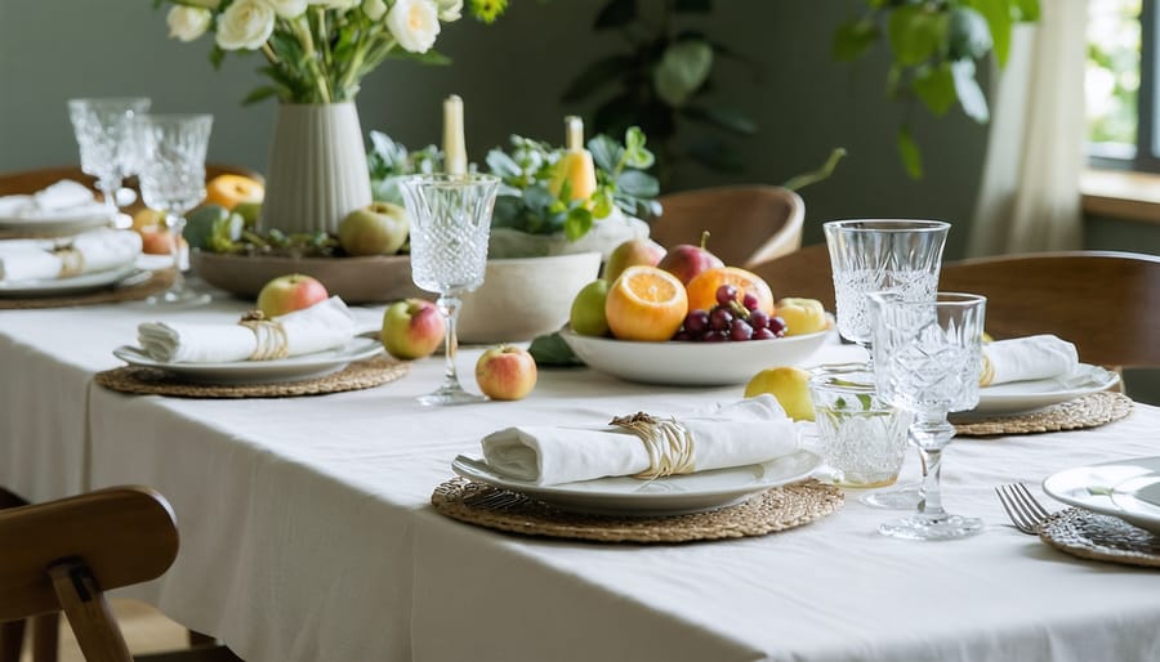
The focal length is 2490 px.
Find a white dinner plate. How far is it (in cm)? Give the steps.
Position in the image: (652, 491)
Opposite edges: (456, 473), (820, 463)
Apparent size = √((820 − 456)² + (473 − 463)²) = 364 px
Physical size ≈ 26.8 cm
Distance = focal length × physical size / apparent size = 2490 × 26.8 / 364 = 183.3 cm
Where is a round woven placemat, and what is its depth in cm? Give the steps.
Position in the image: (636, 528)
Opposite edges: (431, 501), (837, 509)
Apparent size = √((837 − 431)² + (509 − 501)²) = 406 px
Physical size ≈ 29.9 cm
Distance = focal length × physical size / apparent size = 2490 × 29.9 / 406 = 183.4 cm
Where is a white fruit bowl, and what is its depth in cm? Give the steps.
Position in the image: (691, 357)
Opposite edges: (580, 357), (830, 336)
Apparent size = √((830 − 580)² + (357 − 336)²) = 251 px
Physical size ≈ 24.2 cm
Distance = focal length × physical size / apparent size = 2490 × 24.2 / 251 = 240.1 cm
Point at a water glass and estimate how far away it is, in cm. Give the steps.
Position in the image: (928, 390)
Opposite edges: (926, 303), (933, 537)
Apparent size = √((933 − 926)² + (537 − 303)²) = 234 px
Physical size ≈ 16.7 cm
Distance = focal length × physical size / apparent size = 2490 × 16.7 / 234 = 177.7 cm
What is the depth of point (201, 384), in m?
2.397
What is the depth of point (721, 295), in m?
2.415
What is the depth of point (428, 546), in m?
1.847
